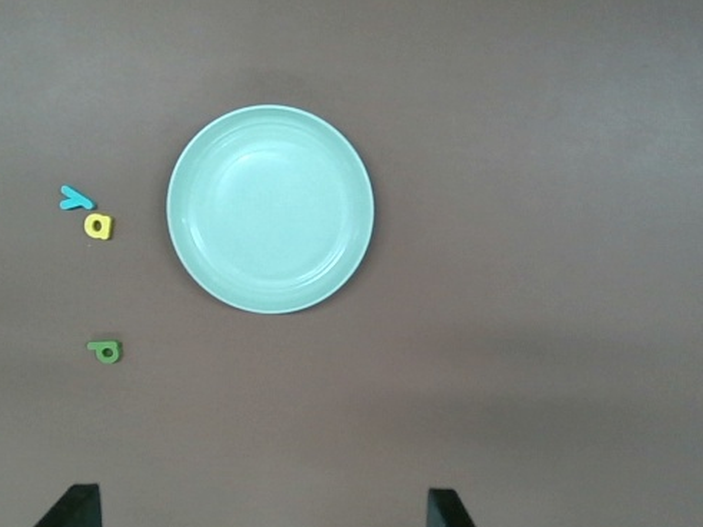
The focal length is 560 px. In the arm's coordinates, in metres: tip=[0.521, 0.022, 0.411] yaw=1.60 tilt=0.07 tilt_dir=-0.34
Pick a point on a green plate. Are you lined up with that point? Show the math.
Green plate: pixel (272, 211)
Where the gripper would land: (301, 283)
Offset right in the image ≈ -0.029 m
Offset up in the image ≈ 0.073 m
Image right, in the arm's axes = (cos(yaw), sin(yaw)) = (cos(1.60), sin(1.60)) = (-0.029, 1.000)
Image up, in the arm's axes = (-sin(yaw), cos(yaw)) = (-1.000, -0.029)
Move = offset right × image right + offset up × image up = -0.029 × (-0.029, 1.000) + 0.073 × (-1.000, -0.029) = (-0.072, -0.031) m
New position = tip + move = (0.521, 0.022) + (-0.072, -0.031) = (0.449, -0.009) m
Length of the move = √((-0.072)² + (-0.031)²) = 0.078 m
Lined up (within 0.02 m)? 0.078 ≥ 0.02, so no
